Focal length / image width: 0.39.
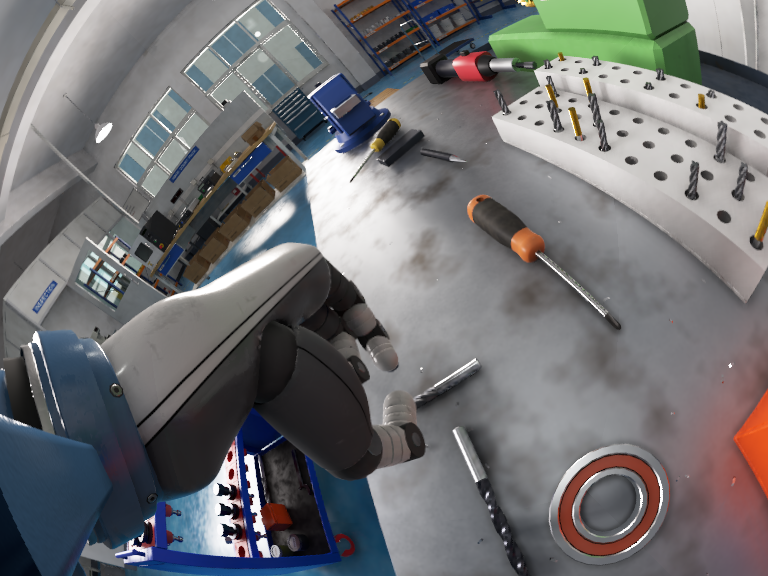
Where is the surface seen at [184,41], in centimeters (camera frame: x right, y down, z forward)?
(-398.5, -492.3, 358.0)

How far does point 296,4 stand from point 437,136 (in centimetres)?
635.0

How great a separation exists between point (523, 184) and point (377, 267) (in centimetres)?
21.3

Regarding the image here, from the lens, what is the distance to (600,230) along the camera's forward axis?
0.742ft

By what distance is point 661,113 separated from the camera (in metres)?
0.175

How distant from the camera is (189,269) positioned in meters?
3.426

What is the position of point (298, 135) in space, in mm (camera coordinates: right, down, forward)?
(-1702, -3035, 5284)

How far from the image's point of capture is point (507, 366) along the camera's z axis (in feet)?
0.726

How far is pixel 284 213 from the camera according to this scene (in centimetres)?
333.9

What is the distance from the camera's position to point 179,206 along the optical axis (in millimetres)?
3291

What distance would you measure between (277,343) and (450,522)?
0.193 metres

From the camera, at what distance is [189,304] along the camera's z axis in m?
0.078

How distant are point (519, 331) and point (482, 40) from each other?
17.305 ft

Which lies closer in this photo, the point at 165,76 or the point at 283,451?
the point at 283,451

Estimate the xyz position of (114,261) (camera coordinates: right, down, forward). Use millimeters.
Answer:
(-4477, -440, 3555)

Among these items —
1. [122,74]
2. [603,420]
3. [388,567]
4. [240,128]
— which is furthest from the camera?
[122,74]

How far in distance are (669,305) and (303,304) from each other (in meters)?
0.256

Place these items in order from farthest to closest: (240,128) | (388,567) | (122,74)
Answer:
(122,74)
(240,128)
(388,567)

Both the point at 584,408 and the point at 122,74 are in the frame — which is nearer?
the point at 584,408

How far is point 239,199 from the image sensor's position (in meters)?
6.167

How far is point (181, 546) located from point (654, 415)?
281.4cm

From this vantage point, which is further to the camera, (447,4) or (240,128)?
(447,4)

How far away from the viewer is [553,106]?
0.240m
